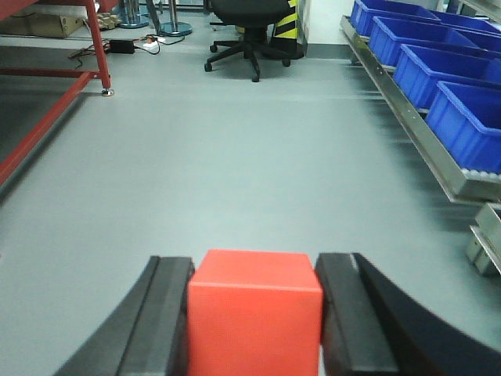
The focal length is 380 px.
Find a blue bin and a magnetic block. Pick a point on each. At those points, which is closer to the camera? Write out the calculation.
Blue bin: pixel (463, 117), depth ≈ 129.2 cm
Magnetic block: pixel (254, 301), depth ≈ 9.6 cm
Compare the depths: 9.6 < 129.2
Closer to the camera: magnetic block
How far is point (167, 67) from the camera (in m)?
2.740
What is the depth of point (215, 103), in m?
2.326
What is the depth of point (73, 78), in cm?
250.8
